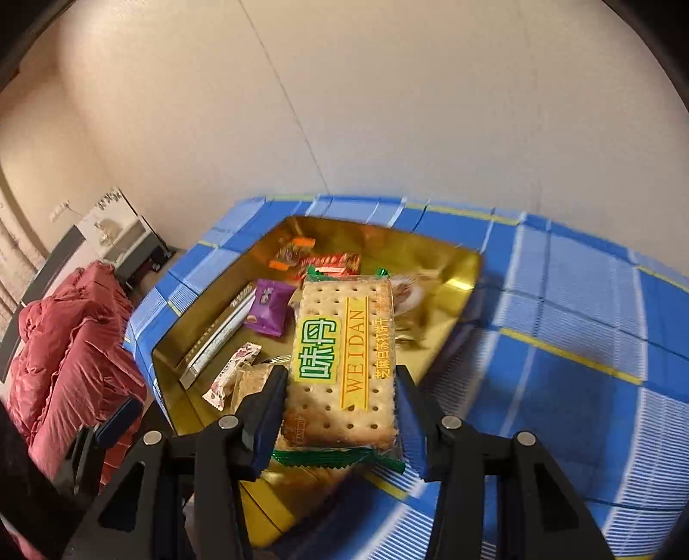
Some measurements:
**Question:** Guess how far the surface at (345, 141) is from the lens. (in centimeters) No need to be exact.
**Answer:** 39 cm

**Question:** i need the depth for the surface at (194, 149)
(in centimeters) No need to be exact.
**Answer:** 62 cm

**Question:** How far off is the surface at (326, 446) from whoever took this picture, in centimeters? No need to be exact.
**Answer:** 9 cm

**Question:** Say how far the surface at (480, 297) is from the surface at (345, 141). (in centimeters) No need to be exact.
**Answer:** 33 cm

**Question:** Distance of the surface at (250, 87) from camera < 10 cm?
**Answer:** no

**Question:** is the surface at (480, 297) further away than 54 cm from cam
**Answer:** no

